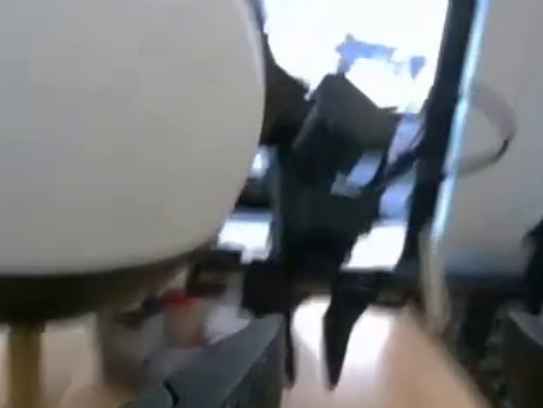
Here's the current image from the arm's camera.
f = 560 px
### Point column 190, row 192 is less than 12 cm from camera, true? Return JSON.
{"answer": false}

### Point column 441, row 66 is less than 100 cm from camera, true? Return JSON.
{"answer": true}

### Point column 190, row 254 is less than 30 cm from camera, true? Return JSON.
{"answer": true}

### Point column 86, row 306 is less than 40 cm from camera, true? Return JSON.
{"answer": true}

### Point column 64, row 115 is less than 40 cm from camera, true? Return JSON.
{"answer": true}

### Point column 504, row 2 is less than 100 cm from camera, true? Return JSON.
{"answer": false}

